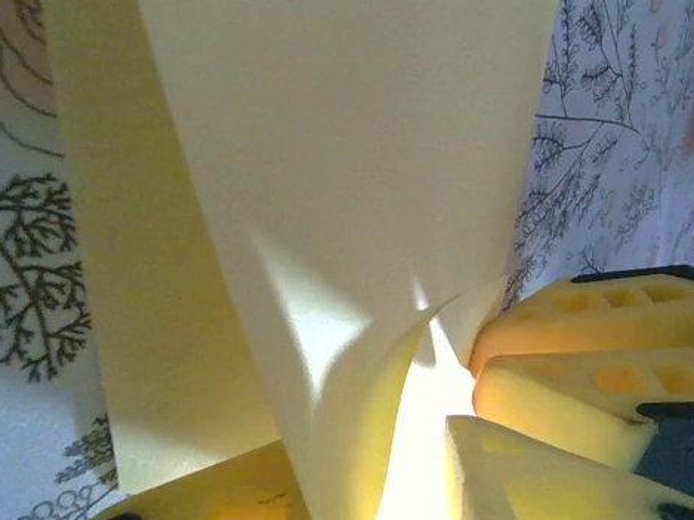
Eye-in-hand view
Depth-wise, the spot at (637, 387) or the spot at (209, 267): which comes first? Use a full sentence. Between the spot at (209, 267) and the spot at (637, 387), the nearer to the camera turns out to be the spot at (209, 267).
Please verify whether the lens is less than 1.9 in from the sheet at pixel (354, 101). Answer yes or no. no
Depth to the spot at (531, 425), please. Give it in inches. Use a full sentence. The camera is separated from the spot at (531, 425) by 4.8 in.
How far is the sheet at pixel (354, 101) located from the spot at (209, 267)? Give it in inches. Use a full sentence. The estimated distance from the spot at (209, 267) to the sheet at pixel (354, 101) is 1.3 in.
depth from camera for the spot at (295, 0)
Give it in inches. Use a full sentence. The camera sees the spot at (295, 0) at a depth of 2.8 in.
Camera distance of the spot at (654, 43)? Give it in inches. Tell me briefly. The spot at (654, 43) sits 6.7 in from the camera.
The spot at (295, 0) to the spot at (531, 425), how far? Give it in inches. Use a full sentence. The Euclidean distance from the spot at (295, 0) to the spot at (531, 425) measures 3.8 in.
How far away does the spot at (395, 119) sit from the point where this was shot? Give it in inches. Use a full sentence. The spot at (395, 119) has a depth from the camera of 3.6 in.
